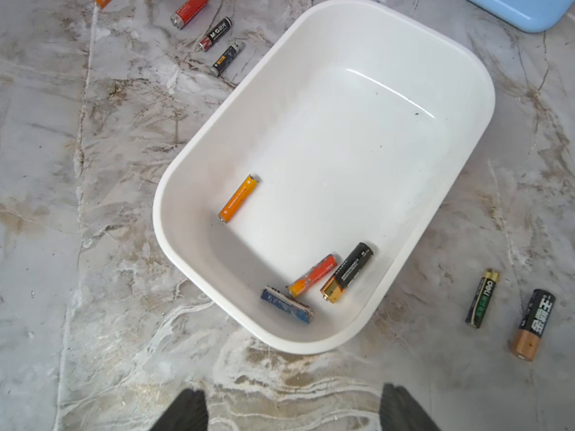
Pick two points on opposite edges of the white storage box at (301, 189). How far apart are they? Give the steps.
Physical size ≈ 24.8 cm
Endpoints: (225, 311), (409, 18)
Size in the image = √((409 - 225)² + (311 - 18)²) = 346 px
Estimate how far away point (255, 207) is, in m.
0.29
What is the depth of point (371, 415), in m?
0.23
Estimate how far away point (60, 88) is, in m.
0.35
